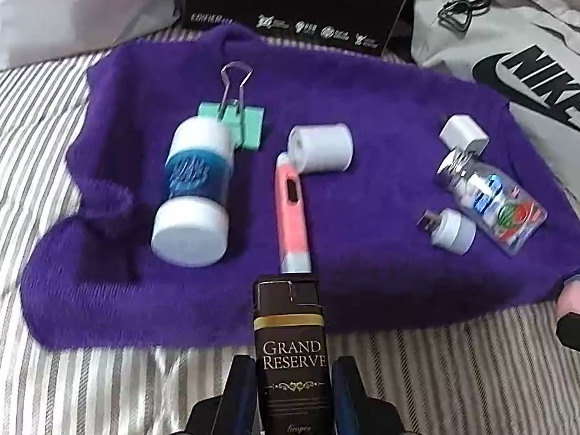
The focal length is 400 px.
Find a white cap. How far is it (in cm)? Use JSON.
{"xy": [322, 146], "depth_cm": 22.5}
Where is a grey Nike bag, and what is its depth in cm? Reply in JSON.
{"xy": [569, 98], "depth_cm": 27.4}
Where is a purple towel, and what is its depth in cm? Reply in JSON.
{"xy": [363, 284], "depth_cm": 17.0}
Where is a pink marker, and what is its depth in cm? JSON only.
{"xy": [293, 214], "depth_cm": 20.4}
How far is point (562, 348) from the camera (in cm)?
22.4
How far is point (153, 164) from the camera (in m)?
0.220
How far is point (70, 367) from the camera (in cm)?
15.7
